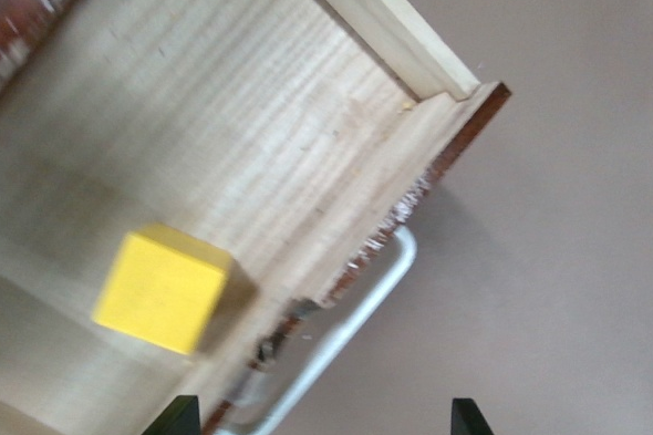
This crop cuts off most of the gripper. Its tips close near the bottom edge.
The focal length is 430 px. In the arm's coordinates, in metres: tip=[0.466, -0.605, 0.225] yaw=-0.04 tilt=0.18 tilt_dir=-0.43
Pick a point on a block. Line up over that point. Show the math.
Block: at (167, 276)
Going straight down, the gripper lands at: (306, 327)
Offset right in the picture ≈ -0.069 m
Offset up in the picture ≈ 0.047 m
Picture right, in the arm's axes = (cos(yaw), sin(yaw)) = (cos(-0.04), sin(-0.04)) = (0.999, -0.040)
Picture up, in the arm's axes = (-sin(yaw), cos(yaw)) = (0.040, 0.999)
Move = offset right × picture right + offset up × picture up = -0.069 × (0.999, -0.040) + 0.047 × (0.040, 0.999) = (-0.067, 0.050) m
Goal = tip + move = (0.466, -0.605) + (-0.067, 0.050) = (0.399, -0.555) m
Distance to move = √((-0.067)² + 0.050²) = 0.084 m
Lined up already (within 0.02 m)? 0.084 ≥ 0.02, so no
